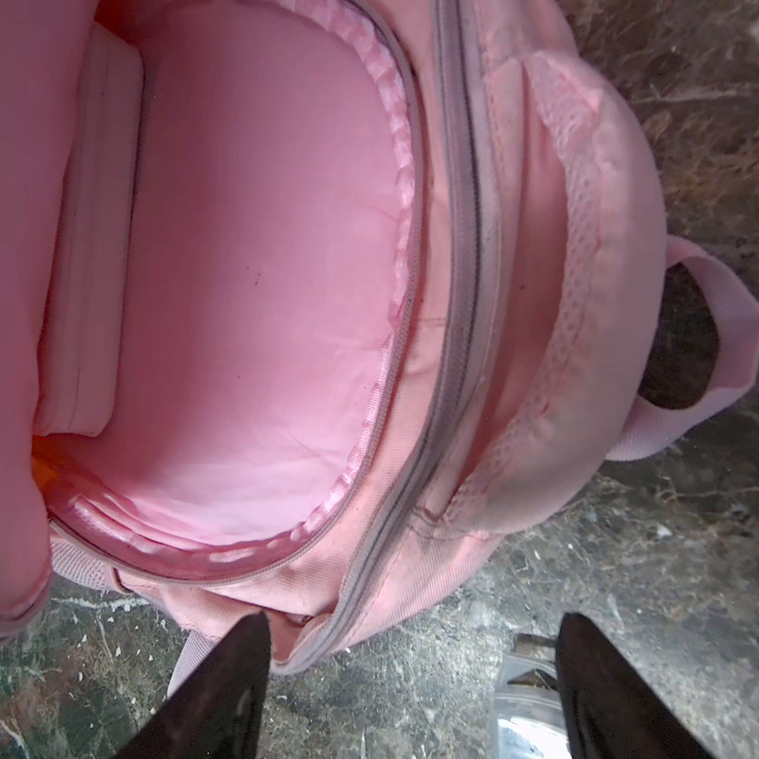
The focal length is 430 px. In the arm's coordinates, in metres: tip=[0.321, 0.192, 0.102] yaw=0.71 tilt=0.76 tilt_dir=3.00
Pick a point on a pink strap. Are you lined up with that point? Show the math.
Pink strap: pixel (736, 365)
Where the gripper would land if lowered straight down: (524, 543)
Offset right in the picture ~ 0.070 m
Offset up in the picture ~ 0.060 m
Picture right, in the arm's axes = (cos(yaw), sin(yaw)) = (cos(0.71), sin(0.71)) = (0.758, 0.652)
Picture up, in the arm's axes = (-sin(yaw), cos(yaw)) = (-0.652, 0.758)
Move = offset right * picture right + offset up * picture up = 0.070 * (0.758, 0.652) + 0.060 * (-0.652, 0.758) = (0.014, 0.091) m
Goal = tip + move = (0.321, 0.192) + (0.014, 0.091) = (0.335, 0.283) m
Length of the move = sqrt(0.014**2 + 0.091**2) = 0.092 m
Lined up (within 0.02 m)? 0.092 >= 0.02, so no
